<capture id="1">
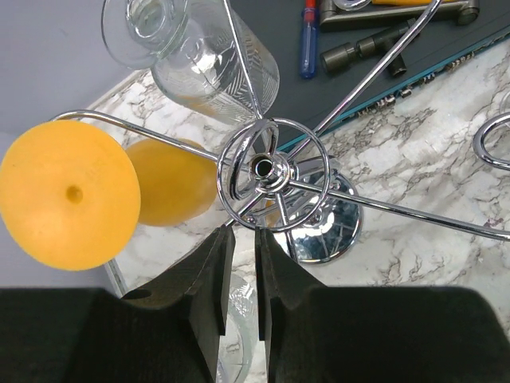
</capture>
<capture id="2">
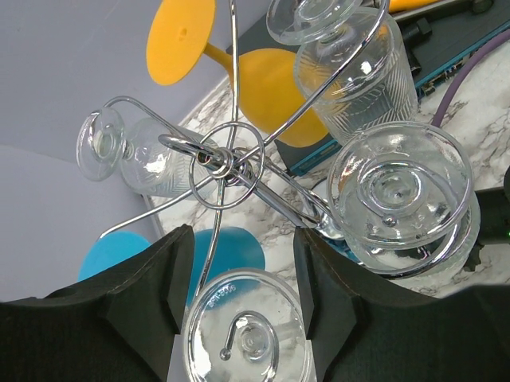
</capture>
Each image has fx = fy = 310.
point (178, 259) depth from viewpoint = 0.123 m
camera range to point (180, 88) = 0.630 m
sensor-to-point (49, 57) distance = 0.472 m
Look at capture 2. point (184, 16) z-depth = 0.210 m
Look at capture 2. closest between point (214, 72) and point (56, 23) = point (56, 23)
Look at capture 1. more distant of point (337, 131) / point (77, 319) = point (337, 131)
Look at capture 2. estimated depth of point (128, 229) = 0.661 m
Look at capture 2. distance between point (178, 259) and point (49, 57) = 0.510 m
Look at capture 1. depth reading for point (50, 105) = 0.542 m
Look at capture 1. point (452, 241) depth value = 0.416 m
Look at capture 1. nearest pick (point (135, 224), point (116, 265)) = point (135, 224)
